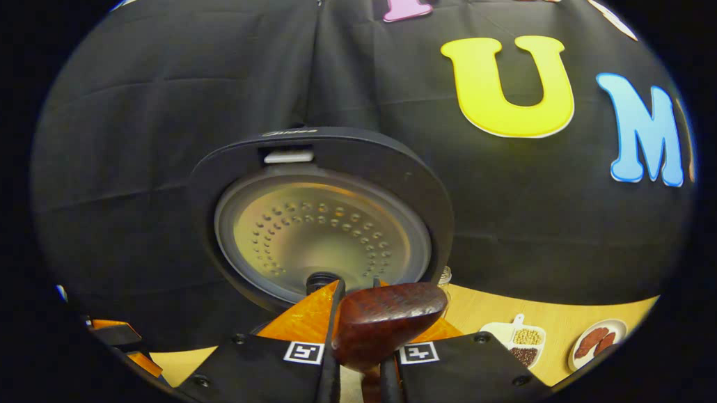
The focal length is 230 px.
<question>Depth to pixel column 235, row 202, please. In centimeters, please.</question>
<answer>approximately 15.6 centimeters</answer>
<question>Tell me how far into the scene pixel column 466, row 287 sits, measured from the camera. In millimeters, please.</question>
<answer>approximately 553 millimeters</answer>
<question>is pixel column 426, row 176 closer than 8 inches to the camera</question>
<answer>yes</answer>
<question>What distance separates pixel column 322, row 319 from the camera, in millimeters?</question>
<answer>approximately 101 millimeters</answer>
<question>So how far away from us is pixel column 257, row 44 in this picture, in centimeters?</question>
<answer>approximately 62.8 centimeters</answer>
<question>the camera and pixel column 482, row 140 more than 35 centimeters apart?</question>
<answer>yes</answer>
